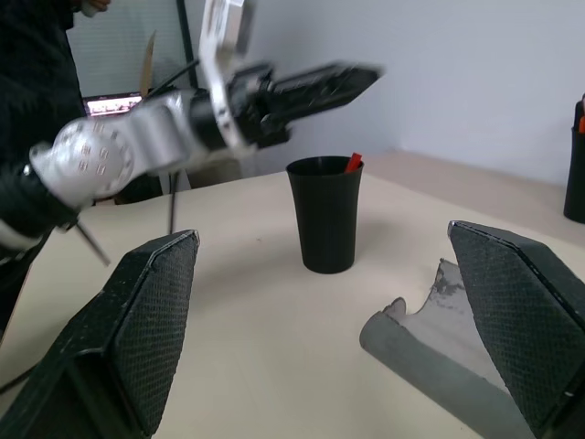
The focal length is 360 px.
Question: Of the spot at pixel (451, 400) and the cup @ (325, 214), which sits deeper in the scene? Reply in plain English.
Answer: Out of the spot at pixel (451, 400) and the cup @ (325, 214), the one further from the camera is the cup @ (325, 214).

Question: Would the spot at pixel (43, 203) be farther from the viewpoint than the spot at pixel (508, 273)? Reply YES or NO.
Answer: YES

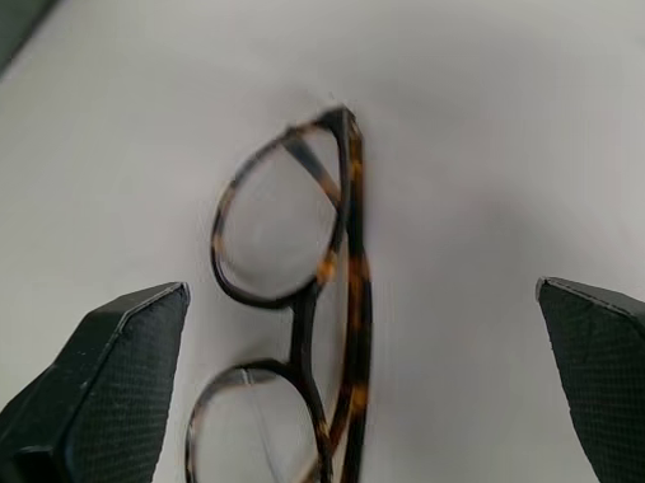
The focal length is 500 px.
Question: Of the spot at pixel (281, 130) and the spot at pixel (219, 399), which sits deeper in the scene? Reply in plain English.
Answer: Out of the spot at pixel (281, 130) and the spot at pixel (219, 399), the one further from the camera is the spot at pixel (281, 130).

Question: Would the spot at pixel (584, 342) be farther from the viewpoint than the spot at pixel (382, 384)? Reply YES or NO.
Answer: NO

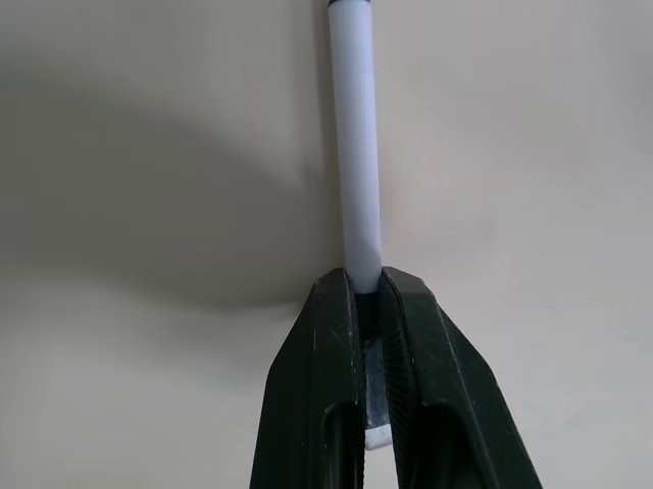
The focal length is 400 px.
Question: Of the spot at pixel (461, 199) and the spot at pixel (314, 52), which sits deeper in the scene? Reply in plain English.
Answer: Out of the spot at pixel (461, 199) and the spot at pixel (314, 52), the one further from the camera is the spot at pixel (461, 199).

Question: Would the white marker @ (356, 152) be farther from the viewpoint than the spot at pixel (310, 365)? Reply YES or NO.
Answer: YES

